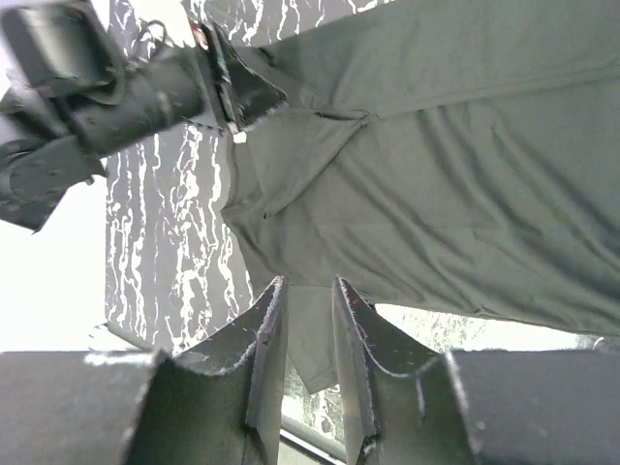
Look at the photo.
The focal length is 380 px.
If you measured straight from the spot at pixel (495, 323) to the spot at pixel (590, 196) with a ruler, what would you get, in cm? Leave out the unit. 14.1
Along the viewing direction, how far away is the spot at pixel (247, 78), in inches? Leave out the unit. 14.7
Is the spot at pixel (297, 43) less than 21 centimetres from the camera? No.
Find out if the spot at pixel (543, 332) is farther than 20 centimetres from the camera Yes.
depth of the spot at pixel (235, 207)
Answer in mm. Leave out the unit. 535
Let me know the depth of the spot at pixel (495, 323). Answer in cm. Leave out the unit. 36.9
